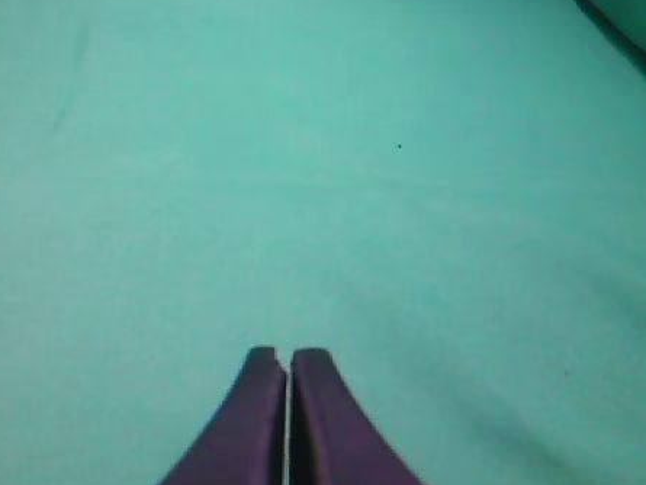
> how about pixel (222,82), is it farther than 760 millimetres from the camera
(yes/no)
no
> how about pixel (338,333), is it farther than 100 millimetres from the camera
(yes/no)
yes
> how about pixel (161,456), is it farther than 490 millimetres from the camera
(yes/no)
no
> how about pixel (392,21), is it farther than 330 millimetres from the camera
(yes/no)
yes
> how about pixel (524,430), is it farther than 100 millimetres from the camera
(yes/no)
yes
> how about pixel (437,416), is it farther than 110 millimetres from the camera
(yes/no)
yes
